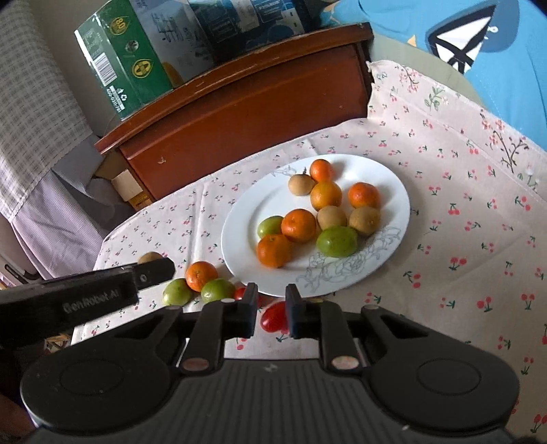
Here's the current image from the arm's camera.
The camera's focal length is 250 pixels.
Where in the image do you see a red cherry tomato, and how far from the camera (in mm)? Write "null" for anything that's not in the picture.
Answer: column 274, row 319, 182 millimeters
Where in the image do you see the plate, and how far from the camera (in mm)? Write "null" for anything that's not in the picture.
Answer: column 239, row 212, 308 millimeters
